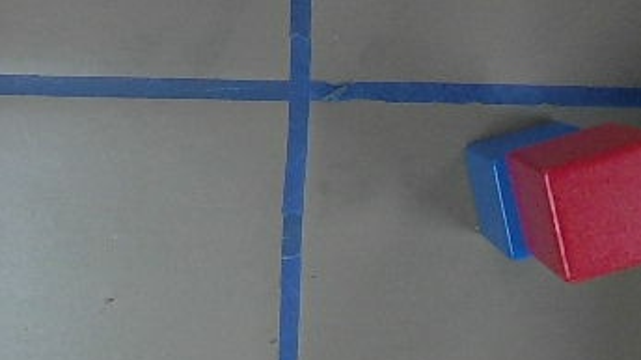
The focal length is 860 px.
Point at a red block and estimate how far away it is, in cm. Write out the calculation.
Location: (595, 194)
Edge pixels: (581, 132), (615, 271)
Size in the image = sqrt((615 - 581)**2 + (271 - 132)**2) = 143 px
Actual size ~ 6.1 cm
Depth = focal length * actual size / size in the image = 860 * 6.1 / 143 = 36.7 cm
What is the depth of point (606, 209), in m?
0.34
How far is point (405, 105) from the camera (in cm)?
42.8
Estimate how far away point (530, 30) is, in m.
0.42
